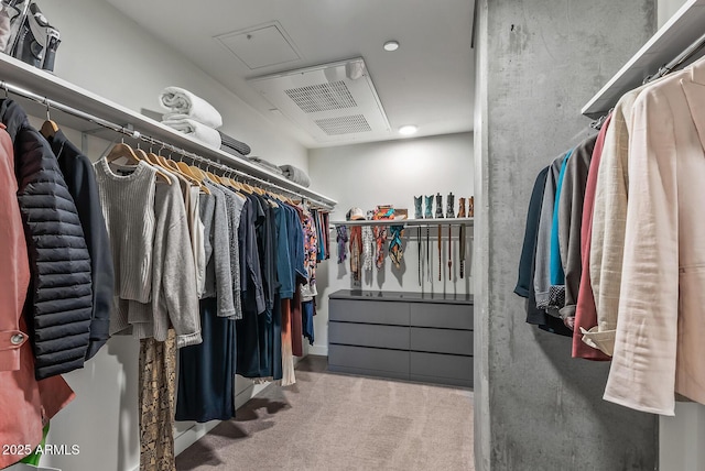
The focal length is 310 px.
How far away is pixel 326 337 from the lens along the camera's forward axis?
12.9ft

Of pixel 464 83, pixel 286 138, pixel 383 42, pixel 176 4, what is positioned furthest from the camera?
pixel 286 138

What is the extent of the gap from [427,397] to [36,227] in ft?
9.17

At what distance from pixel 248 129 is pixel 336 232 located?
1.61 metres

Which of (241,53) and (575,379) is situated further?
(241,53)

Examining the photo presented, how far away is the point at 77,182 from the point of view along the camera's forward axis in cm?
101

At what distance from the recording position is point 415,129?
3.38 metres

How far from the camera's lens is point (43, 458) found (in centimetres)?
130

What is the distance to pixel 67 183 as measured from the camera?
3.34 ft

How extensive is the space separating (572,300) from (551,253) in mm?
181

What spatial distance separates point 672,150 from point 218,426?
2.79 m

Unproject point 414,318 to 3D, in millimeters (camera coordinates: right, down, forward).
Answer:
(611, 816, 3090)

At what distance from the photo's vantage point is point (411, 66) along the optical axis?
218 centimetres

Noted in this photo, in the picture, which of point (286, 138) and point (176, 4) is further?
point (286, 138)

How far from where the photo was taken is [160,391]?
4.87ft

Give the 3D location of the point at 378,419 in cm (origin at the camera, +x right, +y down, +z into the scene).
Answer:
(19, 138, 235)

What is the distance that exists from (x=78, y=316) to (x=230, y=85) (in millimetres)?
2063

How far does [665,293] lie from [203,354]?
5.88 ft

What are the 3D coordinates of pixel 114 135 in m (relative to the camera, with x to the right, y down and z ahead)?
(-1.18, -0.49, 1.56)

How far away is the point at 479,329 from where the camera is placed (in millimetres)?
1498

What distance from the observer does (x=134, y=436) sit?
5.57ft

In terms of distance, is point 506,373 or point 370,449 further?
point 370,449

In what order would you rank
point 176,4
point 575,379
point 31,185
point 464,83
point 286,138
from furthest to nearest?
point 286,138 > point 464,83 > point 176,4 > point 575,379 > point 31,185
